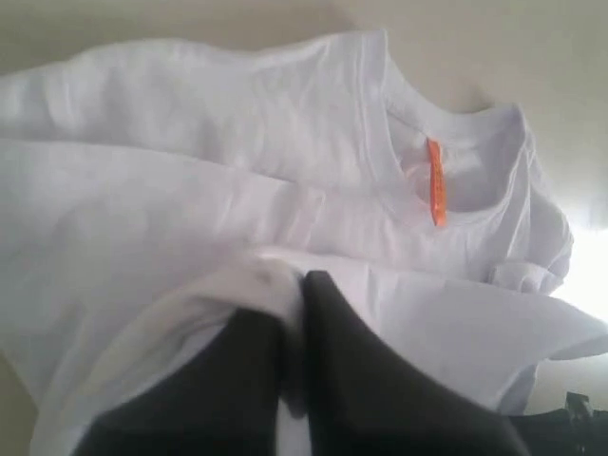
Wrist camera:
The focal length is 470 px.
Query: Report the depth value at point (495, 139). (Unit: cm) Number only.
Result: 34
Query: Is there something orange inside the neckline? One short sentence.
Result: Yes, there's a small orange strip inside the neckline.
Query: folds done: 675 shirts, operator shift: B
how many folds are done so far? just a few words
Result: 675 shirts
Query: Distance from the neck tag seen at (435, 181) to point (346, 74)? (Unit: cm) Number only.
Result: 9
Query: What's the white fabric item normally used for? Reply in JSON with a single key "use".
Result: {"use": "worn as clothing on the upper body"}
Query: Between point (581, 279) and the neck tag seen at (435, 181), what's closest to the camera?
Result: neck tag seen at (435, 181)
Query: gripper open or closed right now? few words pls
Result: can't tell, too blurry
